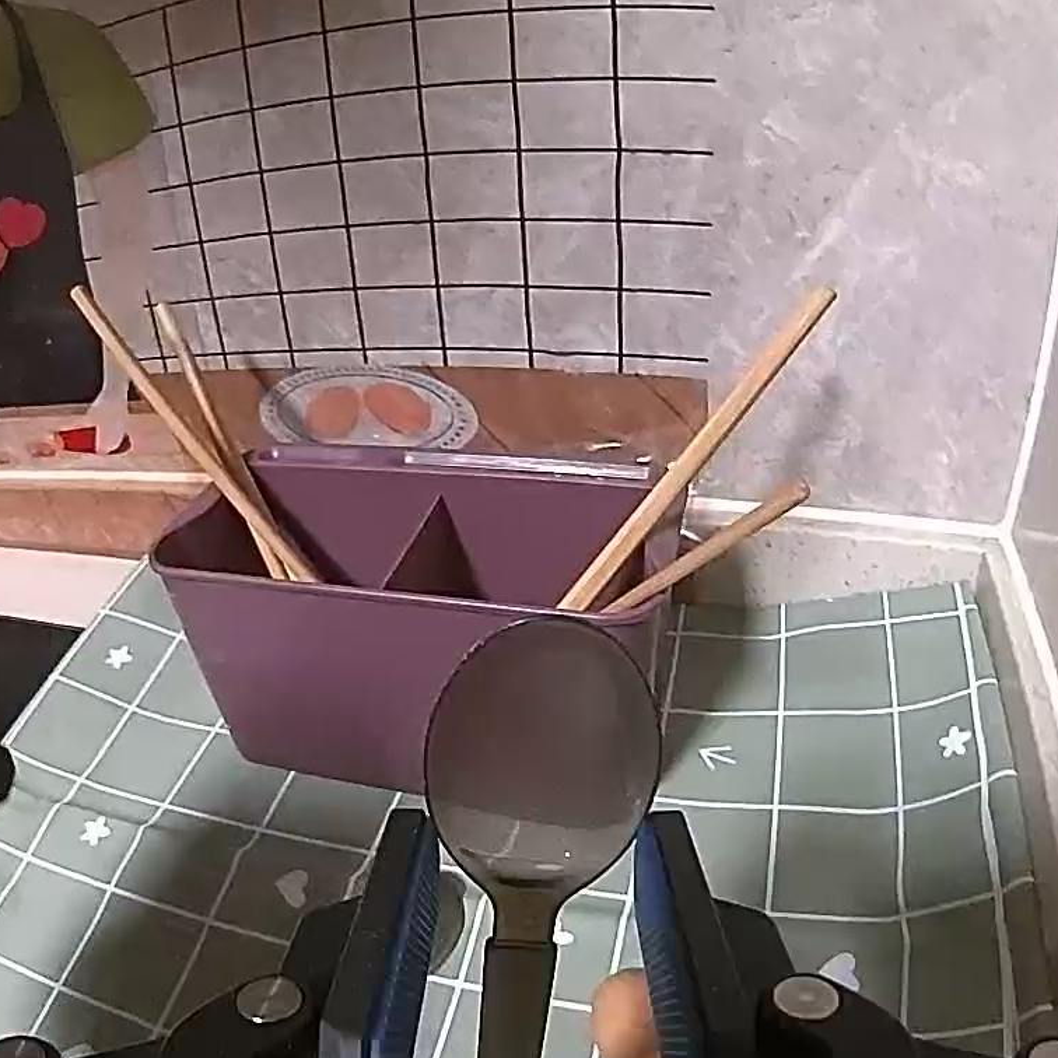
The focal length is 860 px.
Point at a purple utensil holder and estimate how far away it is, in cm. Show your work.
Position in the image: (428, 550)
Endpoints: (376, 786), (407, 452)
Size in pixels = sqrt((407 - 376)^2 + (786 - 452)^2) = 335 px
Physical size ≈ 13.5 cm
Distance from the camera = focal length * physical size / size in pixels = 860 * 13.5 / 335 = 34.7 cm
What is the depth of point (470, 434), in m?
0.41
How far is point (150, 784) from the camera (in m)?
0.35
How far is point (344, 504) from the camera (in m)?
0.35
